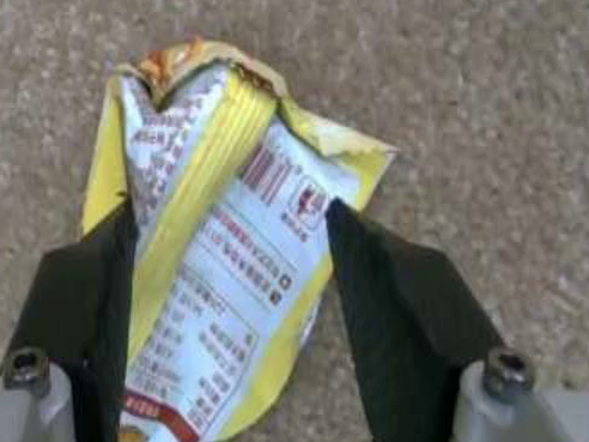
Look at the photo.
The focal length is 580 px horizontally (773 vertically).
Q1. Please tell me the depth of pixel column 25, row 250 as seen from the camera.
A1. That's 166 mm.

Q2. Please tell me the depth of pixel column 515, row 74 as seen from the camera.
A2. That's 152 mm.

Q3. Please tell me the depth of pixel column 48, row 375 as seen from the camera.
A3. That's 77 mm.

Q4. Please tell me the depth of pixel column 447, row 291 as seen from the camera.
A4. That's 101 mm.

